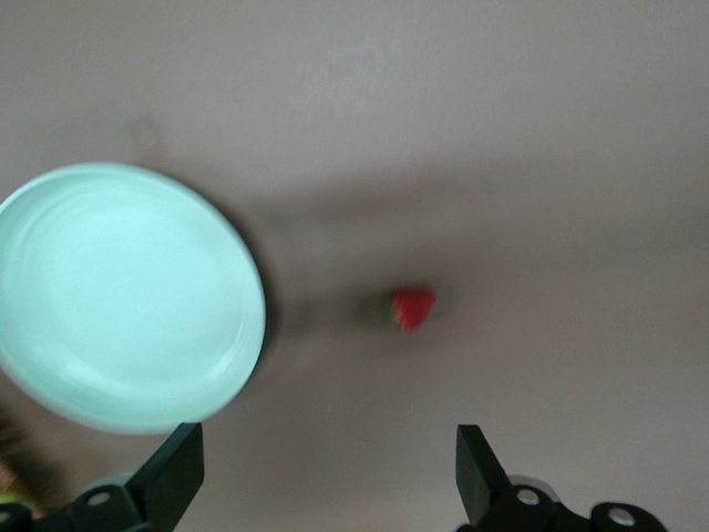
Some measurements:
- Depth estimate for pixel column 248, row 100, please.
(A) 16.2 cm
(B) 9.2 cm
(C) 49.9 cm
(D) 28.5 cm
- D
- Pixel column 248, row 100 is how far from pixel column 622, row 267?
(A) 106.5 cm
(B) 201.4 cm
(C) 56.3 cm
(D) 29.7 cm
- D
- What's the range from the camera to pixel column 254, row 259?
(A) 31.6 cm
(B) 16.2 cm
(C) 61.6 cm
- A
- please estimate depth for pixel column 8, row 296
(A) 15.3 cm
(B) 120.4 cm
(C) 60.5 cm
(D) 30.4 cm
- D
- How far from pixel column 8, row 296 is pixel column 311, row 360?
(A) 40.2 cm
(B) 12.4 cm
(C) 22.3 cm
- C
- How far does the camera sit from pixel column 311, row 360?
(A) 61.1 cm
(B) 109.3 cm
(C) 195.5 cm
(D) 34.2 cm
- D
- Find the distance between pixel column 294, row 323 and the camera.
(A) 93.3 cm
(B) 55.7 cm
(C) 33.2 cm
- C
- Along the viewing direction, how far away is pixel column 279, row 375?
(A) 34.5 cm
(B) 61.9 cm
(C) 19.2 cm
- A
